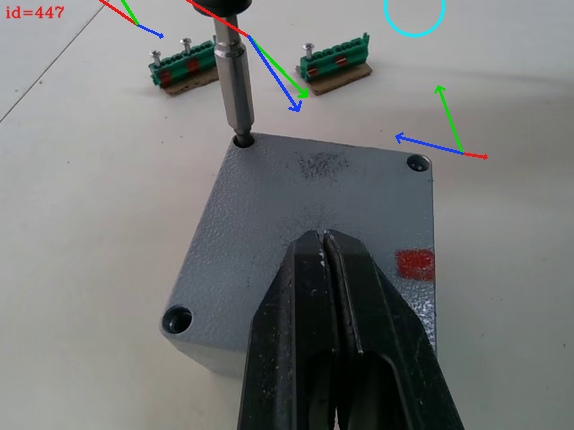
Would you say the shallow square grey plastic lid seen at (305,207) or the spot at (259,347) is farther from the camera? the shallow square grey plastic lid seen at (305,207)
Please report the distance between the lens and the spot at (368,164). ~0.117 m
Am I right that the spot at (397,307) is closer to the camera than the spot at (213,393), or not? yes
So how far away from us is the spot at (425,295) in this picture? ~0.091 m
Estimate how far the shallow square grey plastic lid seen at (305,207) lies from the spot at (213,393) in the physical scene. ~0.080 m
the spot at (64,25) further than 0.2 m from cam yes
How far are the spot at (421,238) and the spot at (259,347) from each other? ~0.062 m
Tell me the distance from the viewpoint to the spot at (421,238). ~0.103 m
